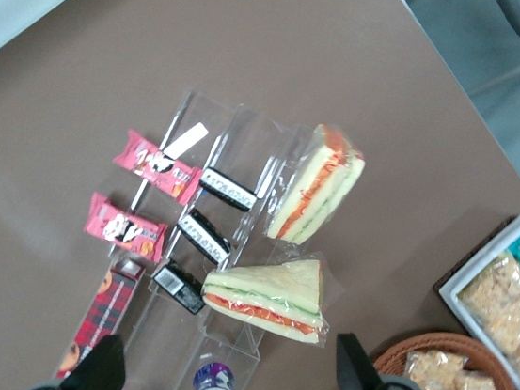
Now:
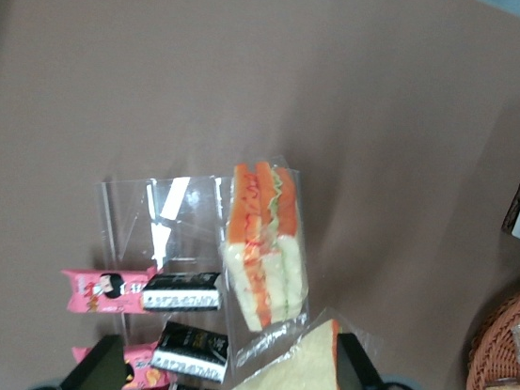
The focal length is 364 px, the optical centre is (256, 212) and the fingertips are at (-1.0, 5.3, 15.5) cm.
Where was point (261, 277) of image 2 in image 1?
[319, 186]
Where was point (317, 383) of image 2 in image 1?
[304, 281]
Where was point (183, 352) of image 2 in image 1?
[205, 228]
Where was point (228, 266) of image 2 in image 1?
[311, 164]
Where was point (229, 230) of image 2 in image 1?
[325, 143]
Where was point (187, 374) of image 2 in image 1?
[197, 245]
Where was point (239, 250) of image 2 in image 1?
[329, 154]
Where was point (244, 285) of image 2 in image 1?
[304, 185]
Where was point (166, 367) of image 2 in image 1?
[184, 233]
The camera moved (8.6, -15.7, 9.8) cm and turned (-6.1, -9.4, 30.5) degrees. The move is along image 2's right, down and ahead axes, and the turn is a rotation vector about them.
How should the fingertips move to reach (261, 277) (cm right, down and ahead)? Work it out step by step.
In image 1: (319, 186)
Lens distortion: small
Corrected for the turn = (319, 186) rotated by (6.1, 9.4, -30.5) degrees = (348, 100)
Shift in y = 100 - 277 = -177 px
Pixels from centre = 100 - 212 = -112 px
Depth = (focal length * move down - pixels from centre * move ahead) / shift = (364 * (-15.7) - (-112) * 9.8) / (-177) = (-5714.8 - (-1097.6)) / (-177) = -4617.2 / (-177) = 26.1 cm
Right of the camera = (x - centre x) * depth / focal length = (261 - 256) * 26.1 / 364 = 0.4 cm
Down from the camera = (y - centre y) * depth / focal length = (277 - 212) * 26.1 / 364 = 4.7 cm
From the fingertips = (right, down, depth) - fingertips = (0.4, 4.7, 26.1) - (-1.0, 5.3, 15.5) = (1.4, -0.6, 10.6) cm
If I closed now, would that point be between the fingertips? no
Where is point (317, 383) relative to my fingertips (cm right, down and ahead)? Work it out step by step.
In image 1: (304, 281)
Lens distortion: small
Corrected for the turn = (304, 281) rotated by (6.1, 9.4, -30.5) degrees = (383, 195)
Shift in y = 195 - 383 = -188 px
Pixels from centre = 195 - 212 = -17 px
Depth = (focal length * move down - pixels from centre * move ahead) / shift = (364 * (-15.7) - (-17) * 9.8) / (-188) = (-5714.8 - (-166.6)) / (-188) = -5548.2 / (-188) = 29.5 cm
Right of the camera ≈ 5.0 cm
Down from the camera ≈ 14.0 cm
From the fingertips = (right, down, depth) - fingertips = (5.0, 14.0, 29.5) - (-1.0, 5.3, 15.5) = (6.0, 8.7, 14.0) cm
If I closed now, would that point be between the fingertips? no
